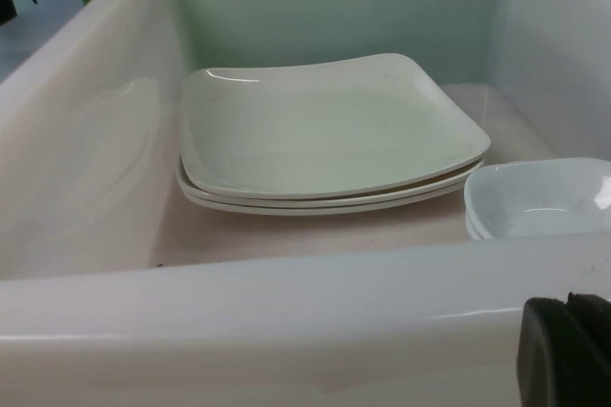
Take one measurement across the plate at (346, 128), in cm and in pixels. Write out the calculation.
True size ~ 23.9 cm
Opposite edges: (181, 140), (467, 116)
Size in the image = sqrt((467 - 181)**2 + (140 - 116)**2) = 287 px
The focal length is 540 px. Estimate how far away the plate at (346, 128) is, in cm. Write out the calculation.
Depth = focal length * true size / size in the image = 540 * 23.9 / 287 = 45.0 cm
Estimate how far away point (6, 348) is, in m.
0.13
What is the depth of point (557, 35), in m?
0.48
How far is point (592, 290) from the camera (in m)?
0.14
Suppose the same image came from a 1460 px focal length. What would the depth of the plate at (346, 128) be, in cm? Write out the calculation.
Depth = focal length * true size / size in the image = 1460 * 23.9 / 287 = 121.6 cm
